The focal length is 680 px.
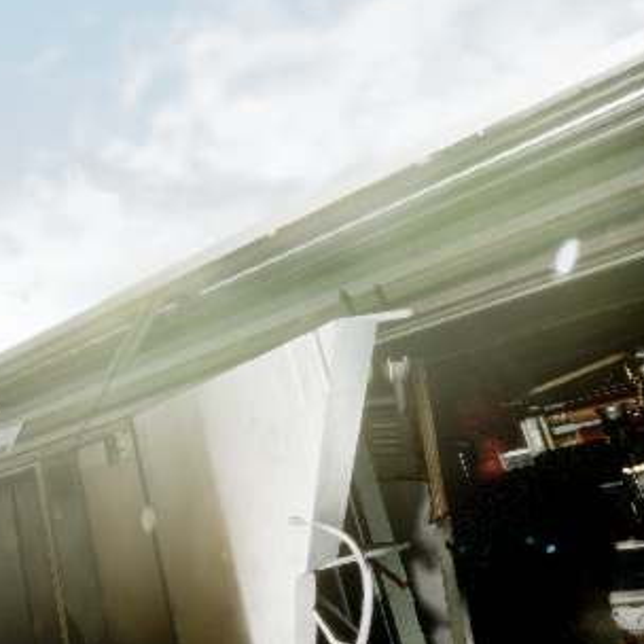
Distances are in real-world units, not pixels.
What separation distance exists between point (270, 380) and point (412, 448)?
90 cm

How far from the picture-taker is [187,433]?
257cm

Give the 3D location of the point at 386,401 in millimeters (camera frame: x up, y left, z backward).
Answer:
(-309, -245, -2855)

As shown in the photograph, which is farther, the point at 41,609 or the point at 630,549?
the point at 630,549

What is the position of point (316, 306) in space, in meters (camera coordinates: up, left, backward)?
(0.09, 0.04, -3.30)

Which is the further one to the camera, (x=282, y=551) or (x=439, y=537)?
(x=439, y=537)

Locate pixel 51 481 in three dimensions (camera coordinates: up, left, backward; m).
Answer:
(-0.85, 1.45, -3.58)

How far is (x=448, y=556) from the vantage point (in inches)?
111

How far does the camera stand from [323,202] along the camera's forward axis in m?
6.24

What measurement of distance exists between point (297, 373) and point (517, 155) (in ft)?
8.03

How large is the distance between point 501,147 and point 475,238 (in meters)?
2.09

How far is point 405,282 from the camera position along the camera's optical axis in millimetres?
3005

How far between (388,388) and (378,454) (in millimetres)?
270

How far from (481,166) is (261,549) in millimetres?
2540

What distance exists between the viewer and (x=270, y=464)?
2177 millimetres

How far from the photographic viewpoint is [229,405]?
2.32 metres

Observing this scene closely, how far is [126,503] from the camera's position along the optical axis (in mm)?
3487

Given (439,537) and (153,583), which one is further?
(153,583)

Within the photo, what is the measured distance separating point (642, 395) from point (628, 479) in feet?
3.27

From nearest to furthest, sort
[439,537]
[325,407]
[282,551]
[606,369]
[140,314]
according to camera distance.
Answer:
[325,407] < [282,551] < [439,537] < [140,314] < [606,369]

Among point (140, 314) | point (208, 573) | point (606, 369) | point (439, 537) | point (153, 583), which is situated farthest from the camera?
point (606, 369)

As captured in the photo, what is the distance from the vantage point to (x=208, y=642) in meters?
2.61

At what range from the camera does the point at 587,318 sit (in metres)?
9.10
